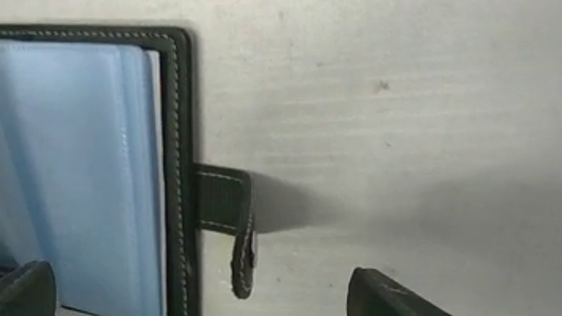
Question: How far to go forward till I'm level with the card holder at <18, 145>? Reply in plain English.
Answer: In the pointing direction, the distance still to close between the jaws and the card holder at <18, 145> is 69 mm.

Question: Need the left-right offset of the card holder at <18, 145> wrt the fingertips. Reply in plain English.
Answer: Seen from the wrist camera, the card holder at <18, 145> is offset from the fingertips by 64 mm left.

